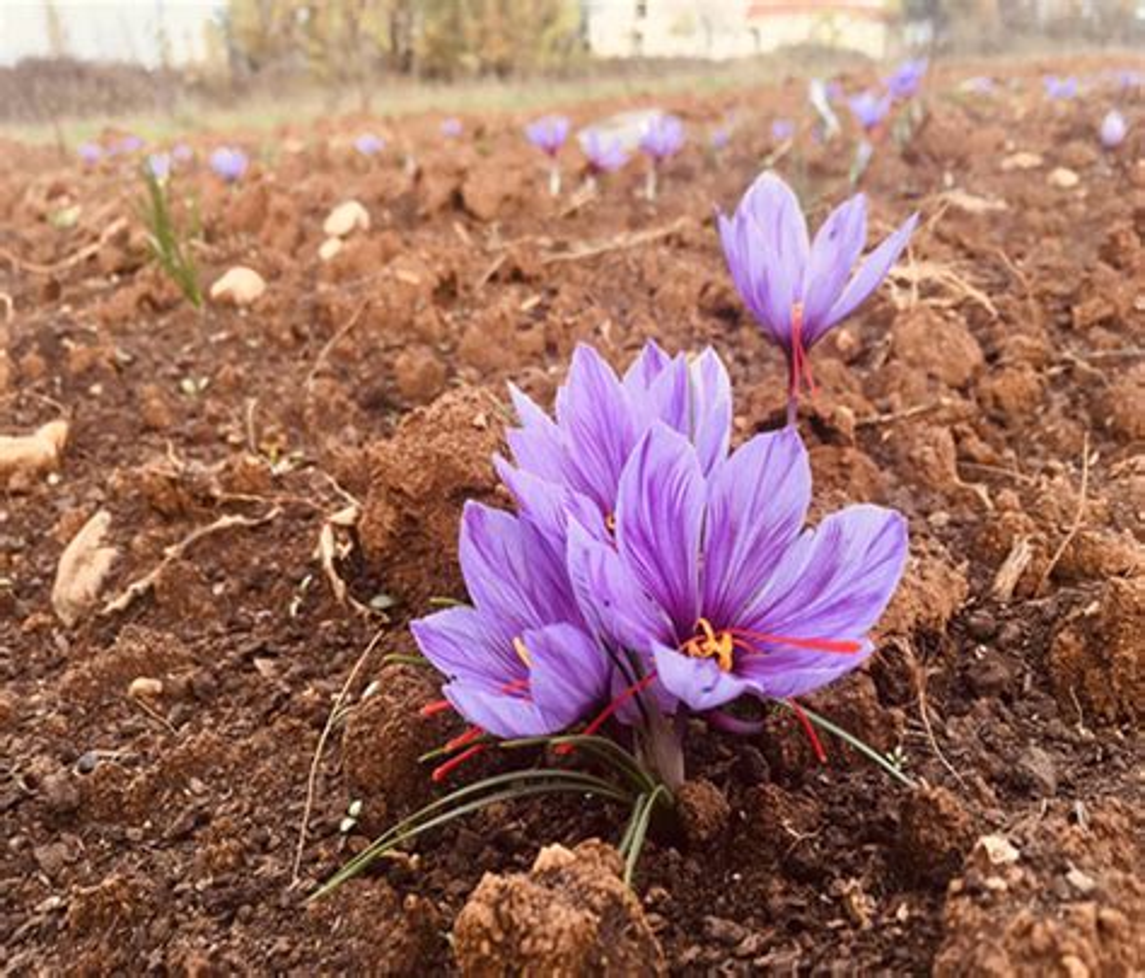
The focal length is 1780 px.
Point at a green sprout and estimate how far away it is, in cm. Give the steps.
Pixel: (170, 237)
Opposite edges: (143, 167), (196, 307)
Apparent size = sqrt((196 - 143)^2 + (307 - 167)^2) = 150 px
Actual size ≈ 8.0 cm
Depth = focal length * actual size / apparent size = 1780 * 8.0 / 150 = 94.9 cm
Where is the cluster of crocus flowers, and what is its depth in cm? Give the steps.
Pixel: (651, 571)
Opposite edges: (419, 643), (902, 517)
Apparent size = sqrt((902 - 419)^2 + (643 - 517)^2) = 499 px
Actual size ≈ 10.8 cm
Depth = focal length * actual size / apparent size = 1780 * 10.8 / 499 = 38.5 cm
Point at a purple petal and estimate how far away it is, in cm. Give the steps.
Pixel: (663, 522)
Opposite edges: (655, 426), (679, 633)
Apparent size = sqrt((679 - 655)^2 + (633 - 426)^2) = 208 px
Actual size ≈ 4.4 cm
Depth = focal length * actual size / apparent size = 1780 * 4.4 / 208 = 37.7 cm
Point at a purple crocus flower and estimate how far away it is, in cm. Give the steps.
Pixel: (735, 573)
Opposite edges: (568, 546), (890, 597)
Apparent size = sqrt((890 - 568)^2 + (597 - 546)^2) = 326 px
Actual size ≈ 6.9 cm
Depth = focal length * actual size / apparent size = 1780 * 6.9 / 326 = 37.7 cm
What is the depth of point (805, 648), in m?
0.379
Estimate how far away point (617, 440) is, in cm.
41.1
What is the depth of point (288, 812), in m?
0.479
